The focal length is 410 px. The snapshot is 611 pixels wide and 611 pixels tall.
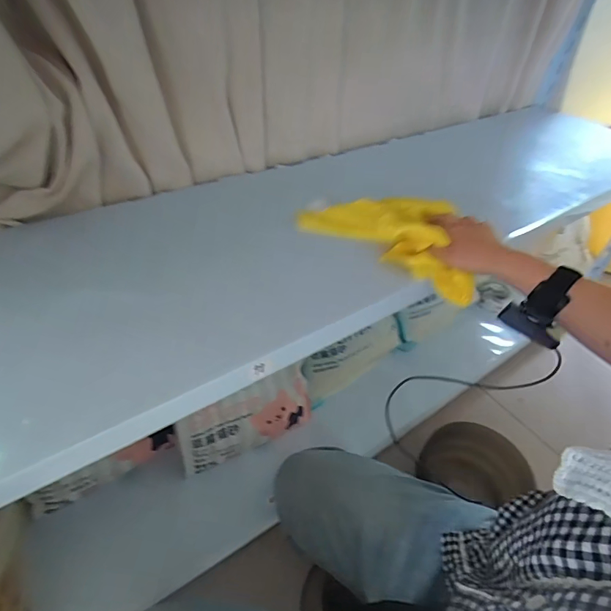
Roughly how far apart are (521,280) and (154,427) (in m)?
0.434

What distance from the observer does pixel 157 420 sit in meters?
0.385

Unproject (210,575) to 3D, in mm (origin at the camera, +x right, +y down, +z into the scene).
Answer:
(-156, 443, 671)

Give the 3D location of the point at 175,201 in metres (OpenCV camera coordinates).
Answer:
(-0.221, -0.177, 0.695)

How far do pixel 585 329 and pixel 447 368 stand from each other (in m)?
0.617

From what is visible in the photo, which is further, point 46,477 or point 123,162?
point 123,162

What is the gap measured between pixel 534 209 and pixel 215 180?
704 millimetres

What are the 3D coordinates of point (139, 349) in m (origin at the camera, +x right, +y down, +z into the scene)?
(-0.233, 0.062, 0.574)

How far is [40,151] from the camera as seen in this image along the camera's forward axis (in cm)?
50.3

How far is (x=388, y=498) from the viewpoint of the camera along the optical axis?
1.813 ft

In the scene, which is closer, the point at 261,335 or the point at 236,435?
the point at 261,335

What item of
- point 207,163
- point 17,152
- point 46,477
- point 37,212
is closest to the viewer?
point 46,477

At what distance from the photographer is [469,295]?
52.1cm

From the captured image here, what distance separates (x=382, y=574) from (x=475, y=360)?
67.4 centimetres

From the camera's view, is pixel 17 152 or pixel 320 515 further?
pixel 320 515

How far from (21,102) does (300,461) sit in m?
0.618

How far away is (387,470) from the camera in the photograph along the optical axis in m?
0.613

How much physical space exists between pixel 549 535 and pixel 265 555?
590 mm

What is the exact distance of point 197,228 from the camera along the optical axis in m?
0.719

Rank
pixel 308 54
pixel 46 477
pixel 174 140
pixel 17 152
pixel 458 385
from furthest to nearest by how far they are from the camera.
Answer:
pixel 458 385
pixel 308 54
pixel 174 140
pixel 17 152
pixel 46 477

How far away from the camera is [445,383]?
100.5 centimetres

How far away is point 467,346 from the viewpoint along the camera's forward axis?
103.8cm

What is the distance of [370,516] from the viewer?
1.769 feet
